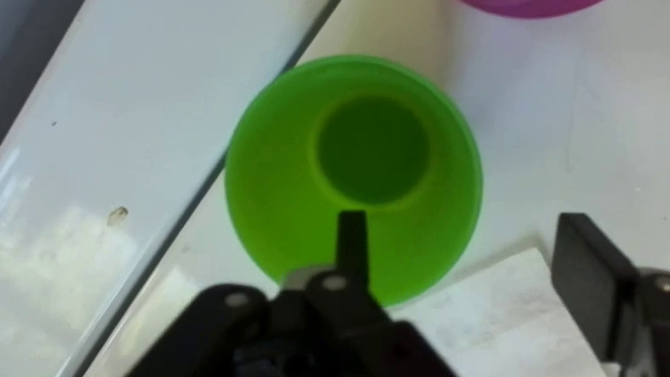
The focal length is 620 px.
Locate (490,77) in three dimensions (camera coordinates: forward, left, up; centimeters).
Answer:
(25.7, -6.4, 4.6)

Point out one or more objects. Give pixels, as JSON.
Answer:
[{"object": "green cup", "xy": [265, 179]}]

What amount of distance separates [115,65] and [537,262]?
0.200 m

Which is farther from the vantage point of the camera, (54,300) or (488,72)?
(54,300)

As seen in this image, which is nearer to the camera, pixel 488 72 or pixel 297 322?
pixel 297 322

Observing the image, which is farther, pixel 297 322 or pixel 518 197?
pixel 518 197

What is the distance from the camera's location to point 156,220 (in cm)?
28.9

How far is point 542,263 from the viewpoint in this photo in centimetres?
26.8

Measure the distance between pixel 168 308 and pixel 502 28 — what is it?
0.646 feet

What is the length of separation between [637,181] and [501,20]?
0.088 m

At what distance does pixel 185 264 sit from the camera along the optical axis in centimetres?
29.3

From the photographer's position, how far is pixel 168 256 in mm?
293

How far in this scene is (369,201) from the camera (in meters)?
0.249

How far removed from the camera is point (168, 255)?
29.3 centimetres

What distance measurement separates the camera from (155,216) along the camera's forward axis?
0.946ft

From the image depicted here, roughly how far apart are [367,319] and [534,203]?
0.580ft

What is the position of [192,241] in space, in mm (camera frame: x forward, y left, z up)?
(290, 66, -24)

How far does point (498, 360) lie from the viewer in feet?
0.919
